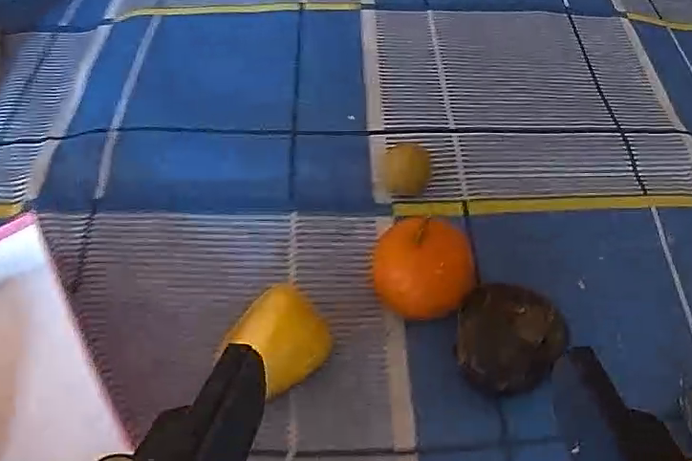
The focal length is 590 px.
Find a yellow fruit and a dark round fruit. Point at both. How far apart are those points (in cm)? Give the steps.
Yellow fruit: pixel (284, 336), depth ≈ 19.2 cm
Dark round fruit: pixel (511, 340), depth ≈ 20.5 cm
Gap across the image ≈ 7.9 cm
Depth gap = 20.5 − 19.2 = 1.3 cm
Distance = √(gap across the image² + depth gap²) = √(7.9² + 1.3²) = 8.0 cm
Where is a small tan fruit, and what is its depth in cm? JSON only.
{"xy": [405, 167], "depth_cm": 25.8}
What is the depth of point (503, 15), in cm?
35.9
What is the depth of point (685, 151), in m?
0.300
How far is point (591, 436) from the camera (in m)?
0.082
